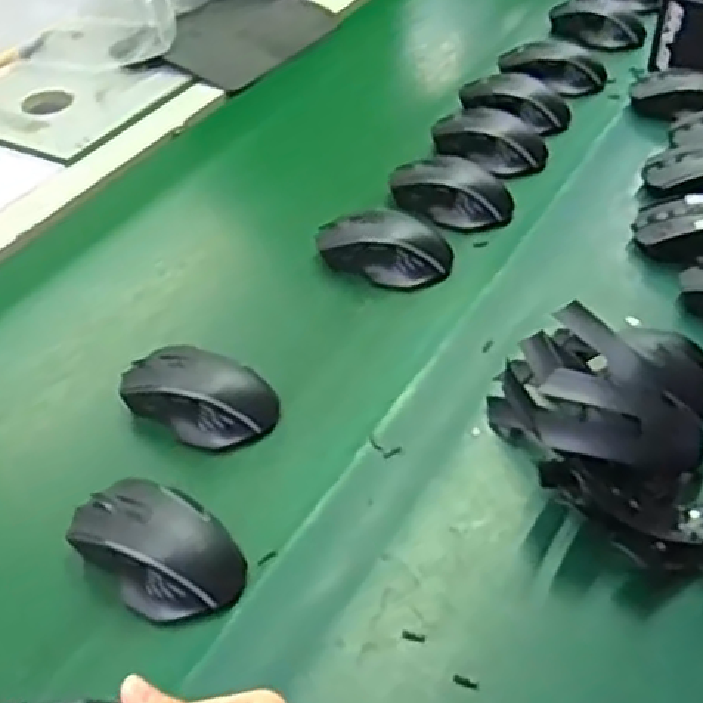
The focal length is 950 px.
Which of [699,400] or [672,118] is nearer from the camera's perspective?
[699,400]

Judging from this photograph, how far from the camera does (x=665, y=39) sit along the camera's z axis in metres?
1.028

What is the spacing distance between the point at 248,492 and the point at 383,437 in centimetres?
10.0

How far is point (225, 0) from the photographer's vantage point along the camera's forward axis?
49.14 inches

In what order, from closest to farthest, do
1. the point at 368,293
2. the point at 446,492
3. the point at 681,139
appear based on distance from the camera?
the point at 446,492, the point at 368,293, the point at 681,139

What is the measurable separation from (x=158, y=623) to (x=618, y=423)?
310mm

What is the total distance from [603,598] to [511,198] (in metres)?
0.433

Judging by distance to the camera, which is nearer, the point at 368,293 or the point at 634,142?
the point at 368,293

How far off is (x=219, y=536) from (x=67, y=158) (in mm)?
524

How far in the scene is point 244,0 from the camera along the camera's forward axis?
4.094 feet

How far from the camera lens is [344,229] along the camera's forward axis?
81.8 centimetres

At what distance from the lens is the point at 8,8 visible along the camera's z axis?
113.3cm

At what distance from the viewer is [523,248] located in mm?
837

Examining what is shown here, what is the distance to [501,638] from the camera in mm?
547

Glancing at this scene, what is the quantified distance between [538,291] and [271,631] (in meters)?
0.367

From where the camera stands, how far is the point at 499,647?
543 mm

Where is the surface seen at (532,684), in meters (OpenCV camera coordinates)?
(0.101, 0.185, 0.529)

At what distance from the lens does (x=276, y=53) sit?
1.130 m

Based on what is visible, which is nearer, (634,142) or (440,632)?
(440,632)

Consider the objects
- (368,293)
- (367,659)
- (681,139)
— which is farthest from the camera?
(681,139)

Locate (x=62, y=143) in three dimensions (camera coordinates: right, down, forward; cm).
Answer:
(-29.5, -21.2, 97.4)

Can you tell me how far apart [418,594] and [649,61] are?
740 millimetres

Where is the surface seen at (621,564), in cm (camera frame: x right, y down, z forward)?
(16.2, 12.8, 57.3)
